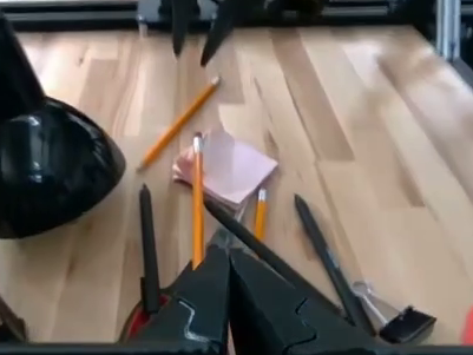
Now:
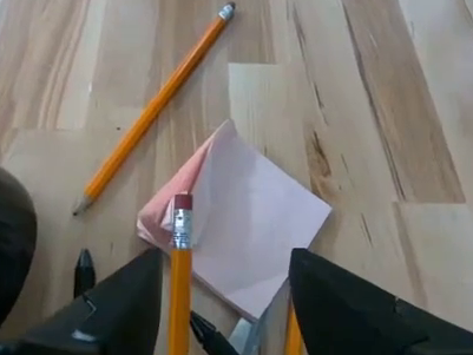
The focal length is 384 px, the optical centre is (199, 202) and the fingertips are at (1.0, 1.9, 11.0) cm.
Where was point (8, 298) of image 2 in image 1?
[106, 192]
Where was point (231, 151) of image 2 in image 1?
[221, 138]
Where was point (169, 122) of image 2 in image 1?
[186, 131]
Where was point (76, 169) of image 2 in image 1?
[135, 152]
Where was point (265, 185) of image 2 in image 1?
[241, 153]
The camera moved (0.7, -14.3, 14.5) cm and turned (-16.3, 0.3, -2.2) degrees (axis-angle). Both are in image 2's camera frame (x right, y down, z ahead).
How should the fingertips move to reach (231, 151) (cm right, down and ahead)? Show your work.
Match in image 1: (221, 138)
Lens distortion: small
With the camera's turn undone = (221, 138) rotated by (16.3, -0.3, 2.2) degrees = (226, 18)
Parallax in y = 18 − 151 = -133 px
Pixels from centre = 18 − 202 = -184 px
Depth = (focal length × move down − pixels from centre × move ahead) / parallax = (384 × (-14.3) − (-184) × 14.5) / (-133) = (-5491.2 − (-2668)) / (-133) = -2823.2 / (-133) = 21.2 cm
Right of the camera = (x − centre x) × depth / focal length = (231 − 199) × 21.2 / 384 = 1.8 cm
Down from the camera = (y − centre y) × depth / focal length = (151 − 202) × 21.2 / 384 = -2.8 cm
From the fingertips = (right, down, depth) − fingertips = (1.8, -2.8, 21.2) − (1.0, 1.9, 11.0) = (0.8, -4.7, 10.2) cm
Between the fingers? no
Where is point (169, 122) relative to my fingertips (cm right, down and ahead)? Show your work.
Match in image 1: (186, 131)
Lens distortion: small
With the camera's turn undone = (186, 131) rotated by (16.3, -0.3, 2.2) degrees = (188, 8)
Parallax in y = 8 − 122 = -114 px
Pixels from centre = 8 − 202 = -194 px
Depth = (focal length × move down − pixels from centre × move ahead) / parallax = (384 × (-14.3) − (-194) × 14.5) / (-114) = (-5491.2 − (-2813)) / (-114) = -2678.2 / (-114) = 23.5 cm
Right of the camera = (x − centre x) × depth / focal length = (169 − 199) × 23.5 / 384 = -1.8 cm
Down from the camera = (y − centre y) × depth / focal length = (122 − 202) × 23.5 / 384 = -4.9 cm
From the fingertips = (right, down, depth) − fingertips = (-1.8, -4.9, 23.5) − (1.0, 1.9, 11.0) = (-2.8, -6.8, 12.5) cm
Between the fingers? no
